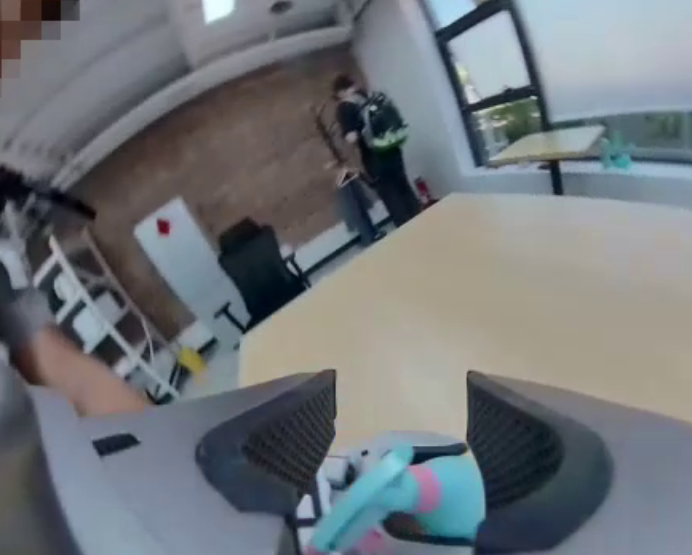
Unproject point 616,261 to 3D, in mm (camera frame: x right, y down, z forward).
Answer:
(501, -18, 281)

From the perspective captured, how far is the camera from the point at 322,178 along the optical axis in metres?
2.900

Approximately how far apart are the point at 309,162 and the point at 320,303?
8.333 feet

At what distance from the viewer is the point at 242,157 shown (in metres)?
2.524

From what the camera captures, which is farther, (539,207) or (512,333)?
(539,207)

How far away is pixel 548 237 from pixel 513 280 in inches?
6.68

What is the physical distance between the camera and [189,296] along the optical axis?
2.205m

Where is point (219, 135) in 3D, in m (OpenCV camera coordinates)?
(-1.461, -1.517, 2.363)

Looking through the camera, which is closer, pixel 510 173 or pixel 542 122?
pixel 542 122

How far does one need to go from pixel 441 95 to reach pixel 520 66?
2.734 ft

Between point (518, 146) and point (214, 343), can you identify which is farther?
point (214, 343)

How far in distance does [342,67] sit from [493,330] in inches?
138.42

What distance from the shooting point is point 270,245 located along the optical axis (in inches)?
75.37

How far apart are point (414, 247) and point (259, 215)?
2.476m

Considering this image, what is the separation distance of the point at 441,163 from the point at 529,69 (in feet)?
4.601

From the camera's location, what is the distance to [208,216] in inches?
101.97

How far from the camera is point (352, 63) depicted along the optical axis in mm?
2504

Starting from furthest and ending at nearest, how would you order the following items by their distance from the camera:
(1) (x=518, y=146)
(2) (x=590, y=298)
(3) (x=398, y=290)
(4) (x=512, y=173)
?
(4) (x=512, y=173) > (1) (x=518, y=146) > (3) (x=398, y=290) > (2) (x=590, y=298)

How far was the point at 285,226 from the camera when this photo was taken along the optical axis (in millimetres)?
2920

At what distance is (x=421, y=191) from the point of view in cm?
296.1

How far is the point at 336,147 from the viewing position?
8.191 feet

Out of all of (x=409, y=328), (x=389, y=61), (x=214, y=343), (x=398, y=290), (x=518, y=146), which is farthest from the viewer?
(x=214, y=343)

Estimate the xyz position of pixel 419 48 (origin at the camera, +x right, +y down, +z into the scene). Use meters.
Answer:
(0.611, -2.240, 1.699)
